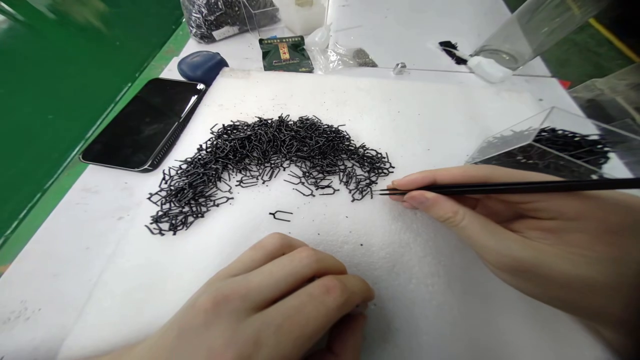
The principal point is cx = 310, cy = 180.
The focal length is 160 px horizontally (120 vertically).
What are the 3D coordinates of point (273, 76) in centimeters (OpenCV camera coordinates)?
(-4.9, -18.2, 20.9)

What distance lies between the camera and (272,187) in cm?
14.4

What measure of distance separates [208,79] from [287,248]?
27.5 cm

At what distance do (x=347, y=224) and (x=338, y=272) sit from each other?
4.5 centimetres

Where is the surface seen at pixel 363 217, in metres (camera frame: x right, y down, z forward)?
(0.045, 0.041, 0.135)

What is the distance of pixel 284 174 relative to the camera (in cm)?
14.8

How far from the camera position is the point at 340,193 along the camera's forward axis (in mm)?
142

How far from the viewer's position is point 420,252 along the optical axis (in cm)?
12.5

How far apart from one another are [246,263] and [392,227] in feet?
0.371

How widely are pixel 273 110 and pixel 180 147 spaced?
11.1 centimetres

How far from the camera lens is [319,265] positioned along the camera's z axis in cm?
8.8

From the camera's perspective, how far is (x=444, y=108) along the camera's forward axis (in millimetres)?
188

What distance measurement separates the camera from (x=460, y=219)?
0.093m

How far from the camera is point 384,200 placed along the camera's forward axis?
0.462 ft

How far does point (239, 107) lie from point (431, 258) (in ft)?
0.878

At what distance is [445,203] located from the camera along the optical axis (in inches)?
3.81

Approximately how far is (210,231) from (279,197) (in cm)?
6.5

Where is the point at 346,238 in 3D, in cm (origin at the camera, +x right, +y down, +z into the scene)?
(2.9, 6.2, 12.8)
